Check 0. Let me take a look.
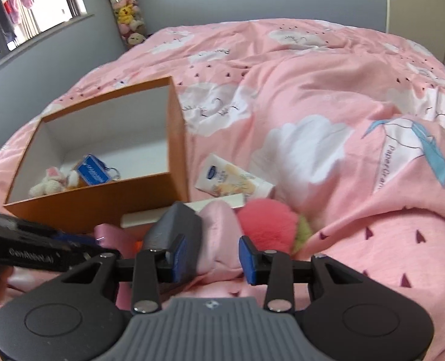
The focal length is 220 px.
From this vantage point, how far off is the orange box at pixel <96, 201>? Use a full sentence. The orange box at pixel <96, 201> sits 256 mm from the camera.
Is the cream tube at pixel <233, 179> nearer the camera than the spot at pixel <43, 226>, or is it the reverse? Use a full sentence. Of the two, the cream tube at pixel <233, 179> and the spot at pixel <43, 226>, the one nearest the camera is the spot at pixel <43, 226>.
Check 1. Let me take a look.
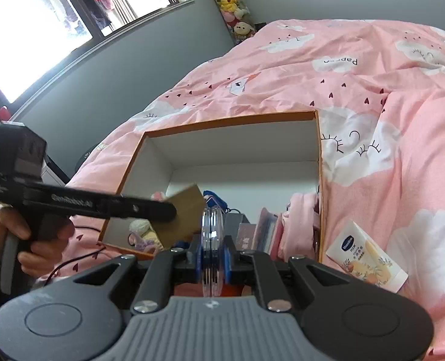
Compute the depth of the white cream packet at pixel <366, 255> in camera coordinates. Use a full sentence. The camera is separated from the white cream packet at pixel <366, 255> by 229 mm.
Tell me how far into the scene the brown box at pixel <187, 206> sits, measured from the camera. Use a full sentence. The brown box at pixel <187, 206> lies at roughly 223 mm from the camera.
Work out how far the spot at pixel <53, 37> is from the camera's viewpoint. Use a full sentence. The spot at pixel <53, 37> is at a depth of 1041 mm.
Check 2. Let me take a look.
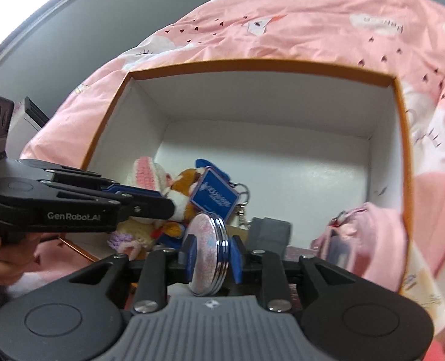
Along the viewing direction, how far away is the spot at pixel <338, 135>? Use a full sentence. The spot at pixel <338, 135> sits 259 mm from the camera.
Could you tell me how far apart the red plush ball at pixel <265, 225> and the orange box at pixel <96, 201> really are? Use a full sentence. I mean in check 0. The segment joining the red plush ball at pixel <265, 225> and the orange box at pixel <96, 201> has a length of 208 mm.
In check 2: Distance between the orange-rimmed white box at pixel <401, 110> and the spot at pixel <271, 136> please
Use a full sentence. The spot at pixel <271, 136> lies at a distance from the orange-rimmed white box at pixel <401, 110> of about 171 mm.
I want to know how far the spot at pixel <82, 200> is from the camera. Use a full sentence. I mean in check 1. From the lens, the spot at pixel <82, 200> is about 157 mm away.
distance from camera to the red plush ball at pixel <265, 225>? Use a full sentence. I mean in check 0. Measured from the camera, the red plush ball at pixel <265, 225> is 241 mm away.
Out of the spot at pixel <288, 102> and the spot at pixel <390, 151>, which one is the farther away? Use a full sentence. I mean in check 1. Of the two, the spot at pixel <288, 102> and the spot at pixel <390, 151>, the farther is the spot at pixel <288, 102>.
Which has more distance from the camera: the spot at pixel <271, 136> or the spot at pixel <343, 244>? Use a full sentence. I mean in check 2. Measured from the camera, the farther of the spot at pixel <343, 244> and the spot at pixel <271, 136> is the spot at pixel <271, 136>.
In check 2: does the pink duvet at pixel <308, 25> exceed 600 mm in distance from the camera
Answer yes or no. No
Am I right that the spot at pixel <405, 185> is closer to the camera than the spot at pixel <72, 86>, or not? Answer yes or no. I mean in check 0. Yes
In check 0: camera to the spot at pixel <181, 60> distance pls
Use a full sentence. The distance from the camera to the spot at pixel <181, 60> is 704 mm.
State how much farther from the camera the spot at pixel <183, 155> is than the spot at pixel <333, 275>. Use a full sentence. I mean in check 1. Along the optical axis, the spot at pixel <183, 155> is offset behind the spot at pixel <333, 275> by 367 mm.
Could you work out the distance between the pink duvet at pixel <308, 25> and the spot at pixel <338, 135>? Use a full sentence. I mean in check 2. The straight-line distance between the pink duvet at pixel <308, 25> and the spot at pixel <338, 135> is 308 mm.
